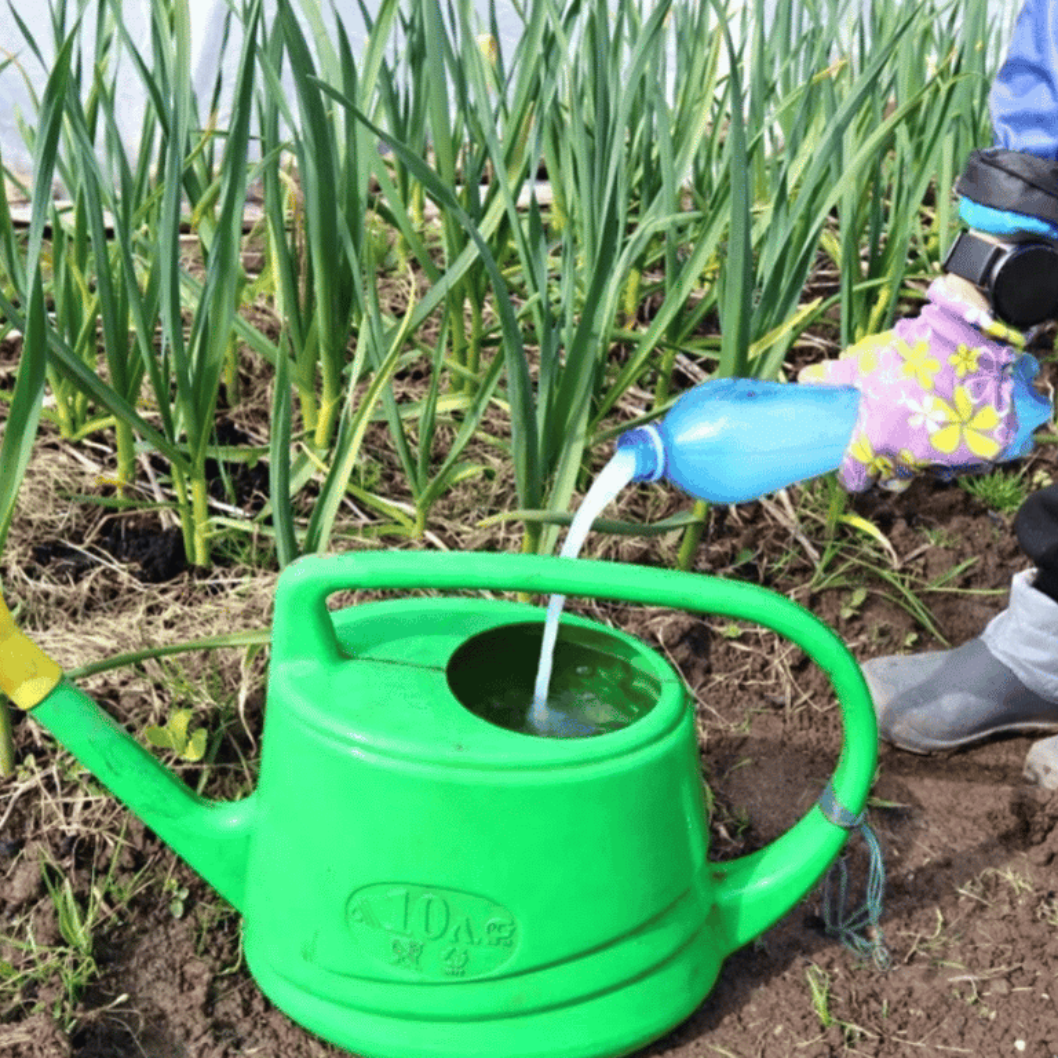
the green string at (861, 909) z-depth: 51.3 inches
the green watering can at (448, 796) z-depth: 42.0 inches
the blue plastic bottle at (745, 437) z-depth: 47.8 inches
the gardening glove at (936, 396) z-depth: 46.3 inches
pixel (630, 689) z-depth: 46.8 inches
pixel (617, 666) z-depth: 46.6 inches
